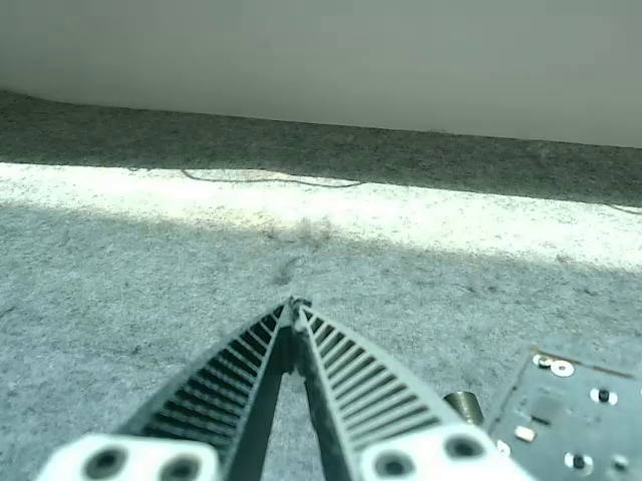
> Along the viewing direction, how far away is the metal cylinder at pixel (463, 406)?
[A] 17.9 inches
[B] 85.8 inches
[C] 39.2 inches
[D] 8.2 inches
[D] 8.2 inches
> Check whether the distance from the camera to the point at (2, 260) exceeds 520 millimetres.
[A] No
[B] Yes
[A] No
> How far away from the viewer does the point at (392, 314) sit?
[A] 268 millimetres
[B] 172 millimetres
[A] 268 millimetres
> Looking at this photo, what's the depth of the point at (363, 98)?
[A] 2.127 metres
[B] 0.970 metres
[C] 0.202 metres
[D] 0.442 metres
[D] 0.442 metres
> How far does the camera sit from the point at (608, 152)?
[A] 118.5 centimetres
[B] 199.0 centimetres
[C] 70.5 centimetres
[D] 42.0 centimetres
[D] 42.0 centimetres
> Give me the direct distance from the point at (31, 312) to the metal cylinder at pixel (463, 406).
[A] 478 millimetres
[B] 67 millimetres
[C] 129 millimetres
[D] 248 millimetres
[D] 248 millimetres
